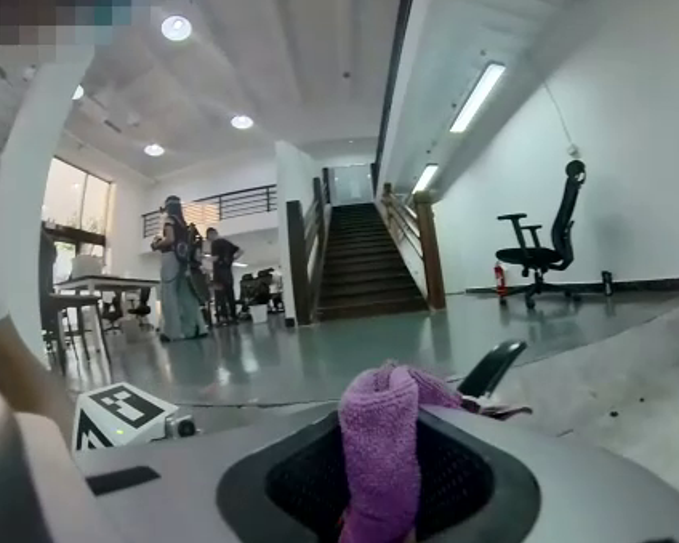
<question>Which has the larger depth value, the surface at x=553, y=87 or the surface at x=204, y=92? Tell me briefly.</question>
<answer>The farther one is the surface at x=204, y=92.</answer>
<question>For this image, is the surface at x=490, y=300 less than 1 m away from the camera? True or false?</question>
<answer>False</answer>
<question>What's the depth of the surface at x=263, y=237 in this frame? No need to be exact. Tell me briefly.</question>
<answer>7.1 m or so.</answer>
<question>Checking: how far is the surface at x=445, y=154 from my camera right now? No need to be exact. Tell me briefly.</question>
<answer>Maybe 3.7 m.</answer>
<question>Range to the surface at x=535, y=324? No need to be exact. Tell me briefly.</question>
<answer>0.9 m from the camera.</answer>
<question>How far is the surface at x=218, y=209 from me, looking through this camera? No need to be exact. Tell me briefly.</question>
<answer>6.8 m, roughly.</answer>
